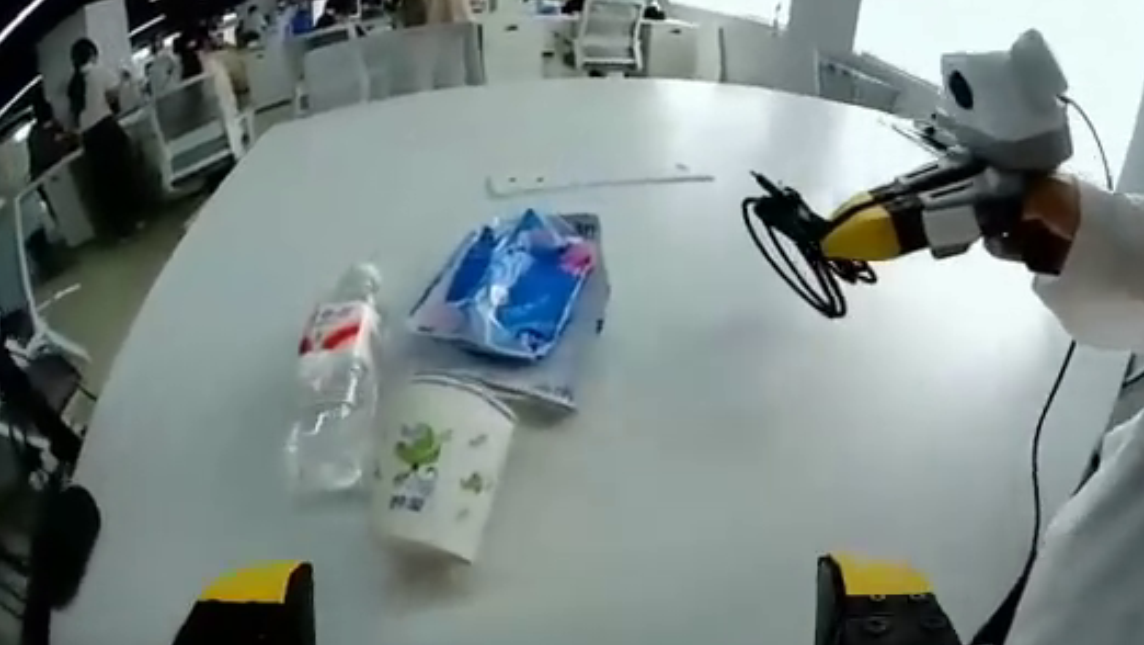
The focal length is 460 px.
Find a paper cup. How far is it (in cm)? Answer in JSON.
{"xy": [443, 448], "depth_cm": 20.4}
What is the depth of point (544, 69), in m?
2.898
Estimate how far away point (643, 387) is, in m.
0.309
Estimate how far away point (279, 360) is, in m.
0.316
